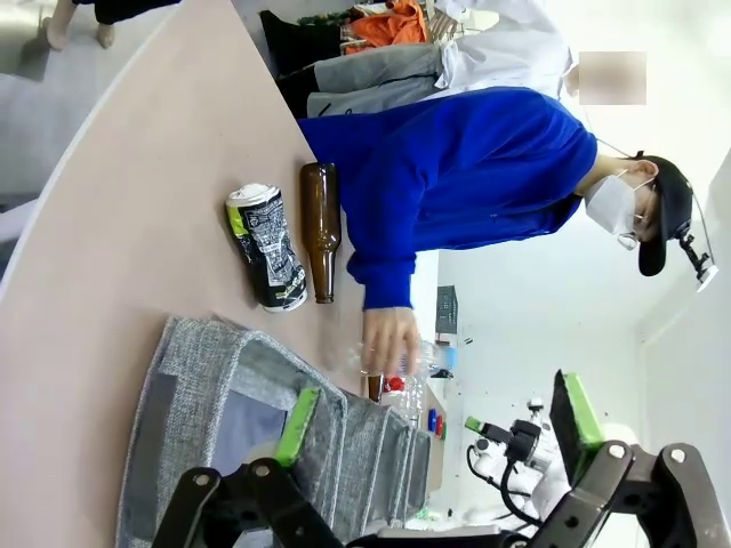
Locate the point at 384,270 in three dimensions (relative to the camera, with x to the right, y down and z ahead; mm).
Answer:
(28, -15, 612)

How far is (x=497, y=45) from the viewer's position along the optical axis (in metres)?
1.092

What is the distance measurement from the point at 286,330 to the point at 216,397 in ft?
0.841

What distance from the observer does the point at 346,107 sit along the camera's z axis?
130.8 centimetres

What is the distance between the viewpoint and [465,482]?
10.212ft

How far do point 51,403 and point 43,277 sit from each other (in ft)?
0.266

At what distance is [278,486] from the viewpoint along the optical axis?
89mm

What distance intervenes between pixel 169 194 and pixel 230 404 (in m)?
0.211

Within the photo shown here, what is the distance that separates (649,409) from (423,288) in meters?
2.873

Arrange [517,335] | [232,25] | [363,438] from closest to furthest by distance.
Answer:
[232,25], [363,438], [517,335]

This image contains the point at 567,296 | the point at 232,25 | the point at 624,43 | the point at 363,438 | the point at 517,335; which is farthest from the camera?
the point at 517,335

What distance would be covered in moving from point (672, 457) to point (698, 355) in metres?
3.528

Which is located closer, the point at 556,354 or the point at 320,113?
the point at 320,113

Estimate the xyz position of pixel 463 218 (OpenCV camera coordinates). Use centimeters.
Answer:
(18.8, -11.8, 77.7)

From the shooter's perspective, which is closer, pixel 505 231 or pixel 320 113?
pixel 505 231

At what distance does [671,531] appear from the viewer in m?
0.067

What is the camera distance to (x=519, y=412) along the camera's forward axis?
3281 millimetres

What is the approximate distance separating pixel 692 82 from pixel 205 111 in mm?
2540

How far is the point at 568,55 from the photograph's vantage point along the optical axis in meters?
1.066

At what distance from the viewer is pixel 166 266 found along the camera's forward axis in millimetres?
320

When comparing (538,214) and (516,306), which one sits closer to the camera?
(538,214)

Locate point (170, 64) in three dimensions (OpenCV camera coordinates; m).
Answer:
(-0.174, -0.193, 0.307)

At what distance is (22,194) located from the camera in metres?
0.792
